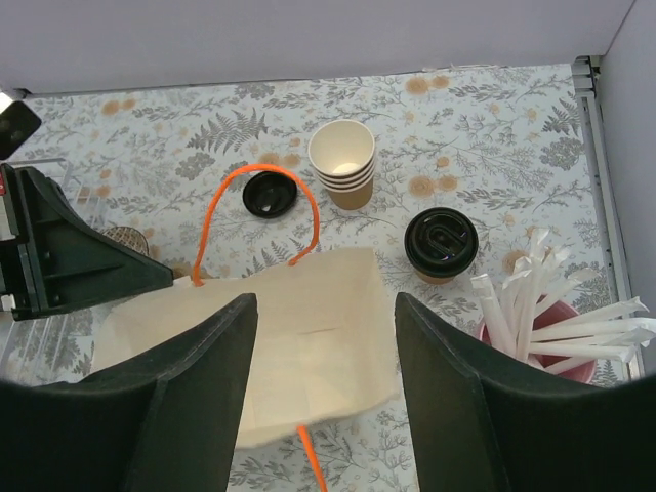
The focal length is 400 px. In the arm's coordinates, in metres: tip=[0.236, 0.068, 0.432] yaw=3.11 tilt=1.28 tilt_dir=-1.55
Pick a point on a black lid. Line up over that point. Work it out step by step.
Black lid: at (441, 236)
Spot straight below the gripper: (385, 389)
Error right in the picture ≈ 0.082 m
Error up in the picture ≈ 0.168 m
Picture right, in the arm's axes = (cos(yaw), sin(yaw)) = (cos(3.11), sin(3.11)) = (-1.000, 0.032)
Picture up, in the arm's axes = (-sin(yaw), cos(yaw)) = (-0.032, -1.000)
Move = error right * picture right + error up * picture up = 0.082 * (-1.000, 0.032) + 0.168 * (-0.032, -1.000) = (-0.087, -0.165) m
Target = tip + move = (0.236, 0.068) + (-0.087, -0.165) = (0.149, -0.097) m
Distance to move = sqrt((-0.087)^2 + (-0.165)^2) = 0.187 m
Already lined up (within 0.02 m)? 0.187 >= 0.02, so no
